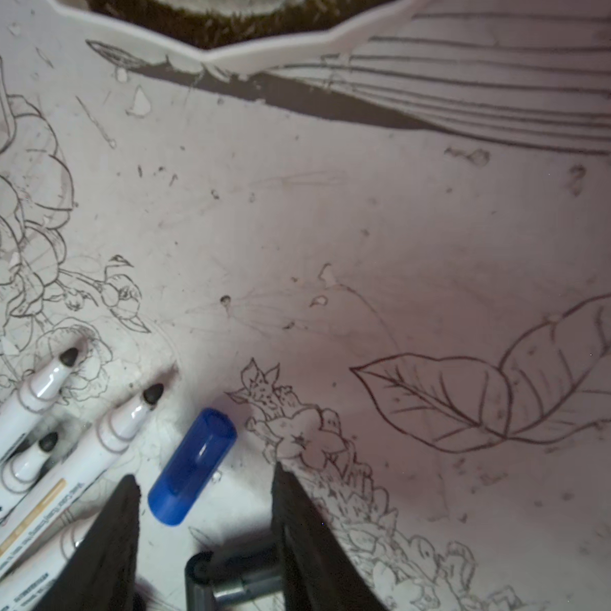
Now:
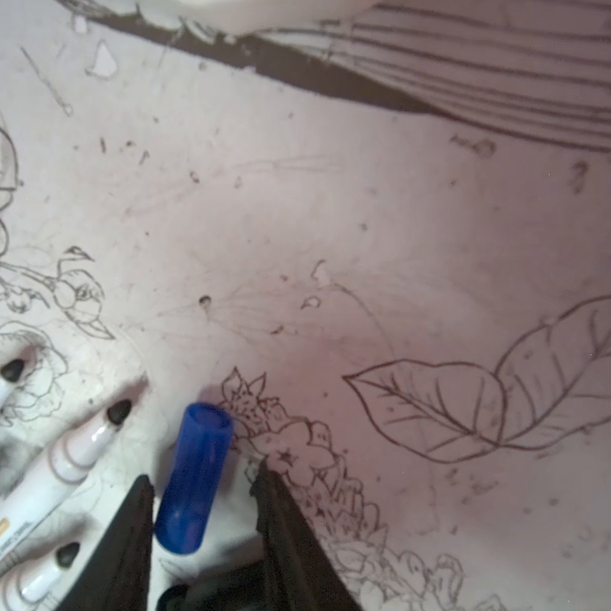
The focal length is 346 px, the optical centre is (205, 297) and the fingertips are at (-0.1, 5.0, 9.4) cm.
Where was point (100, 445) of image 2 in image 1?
[138, 422]
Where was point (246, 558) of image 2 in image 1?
[266, 530]
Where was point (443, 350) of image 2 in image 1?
[445, 345]
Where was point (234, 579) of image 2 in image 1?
[252, 547]
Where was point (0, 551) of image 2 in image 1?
[58, 507]
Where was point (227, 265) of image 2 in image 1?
[244, 268]
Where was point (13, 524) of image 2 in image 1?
[68, 484]
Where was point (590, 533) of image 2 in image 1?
[608, 531]
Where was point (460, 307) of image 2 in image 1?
[461, 305]
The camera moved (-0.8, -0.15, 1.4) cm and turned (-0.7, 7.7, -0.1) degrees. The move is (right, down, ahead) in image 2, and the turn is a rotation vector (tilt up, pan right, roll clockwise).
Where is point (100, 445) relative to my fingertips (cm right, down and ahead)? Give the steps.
Match in image 1: (138, 422)
Lens distortion: small
Without the rotation = (138, 422) rotated by (0.7, -7.7, 0.1) degrees = (88, 421)
Shift in y = 421 - 445 = -24 px
Pixels from centre = 421 - 297 = 124 px
Depth = (focal length * move down - pixels from centre * move ahead) / shift = (346 * (-0.15) - 124 * 1.4) / (-24) = (-51.9 - 173.6) / (-24) = -225.5 / (-24) = 9.4 cm
Right of the camera: about -2.8 cm
Down from the camera: about 3.8 cm
Offset = (right, down, depth) - fingertips = (-2.8, 3.8, 9.4) - (-0.1, 5.0, 9.4) = (-2.7, -1.2, 0.0) cm
If I closed now, would that point be between the fingertips? maybe
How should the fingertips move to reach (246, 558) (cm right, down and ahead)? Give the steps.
Match in image 1: (266, 530)
Lens distortion: small
Without the rotation = (266, 530) rotated by (0.7, -7.7, 0.1) degrees = (218, 521)
Shift in y = 521 - 558 = -37 px
Pixels from centre = 521 - 297 = 224 px
Depth = (focal length * move down - pixels from centre * move ahead) / shift = (346 * (-0.15) - 224 * 1.4) / (-37) = (-51.9 - 313.6) / (-37) = -365.5 / (-37) = 9.9 cm
Right of the camera: about 1.2 cm
Down from the camera: about 7.0 cm
Offset = (right, down, depth) - fingertips = (1.2, 7.0, 9.9) - (-0.1, 5.0, 9.4) = (1.3, 2.0, 0.5) cm
If I closed now, would that point be between the fingertips? no
